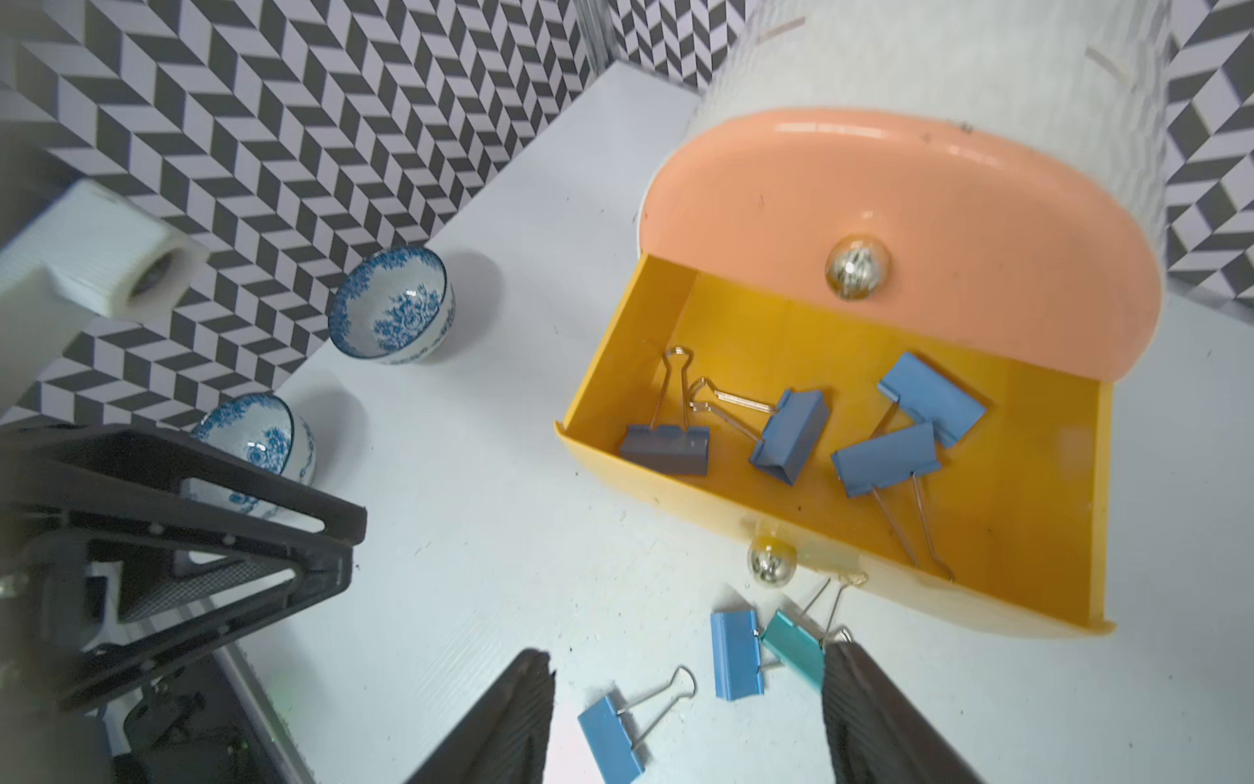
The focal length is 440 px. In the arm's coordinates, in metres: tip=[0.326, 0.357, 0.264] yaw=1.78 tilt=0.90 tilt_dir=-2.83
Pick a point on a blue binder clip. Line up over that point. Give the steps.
Blue binder clip: at (611, 744)
Where the gripper would land: (697, 634)
Offset right in the picture ≈ -0.060 m
Offset up in the picture ≈ -0.063 m
Picture right, in the arm's axes = (cos(yaw), sin(yaw)) = (cos(1.78), sin(1.78)) = (-0.208, 0.978)
Picture up, in the arm's axes = (-sin(yaw), cos(yaw)) = (-0.978, -0.208)
Move = offset right × picture right + offset up × picture up = -0.060 × (-0.208, 0.978) + (-0.063) × (-0.978, -0.208) = (0.074, -0.046) m
New position = tip + move = (0.326, 0.357) + (0.074, -0.046) = (0.400, 0.311) m
Distance to move = √(0.074² + (-0.046)²) = 0.087 m
Lined up to begin with (within 0.02 m)? 0.087 ≥ 0.02, so no
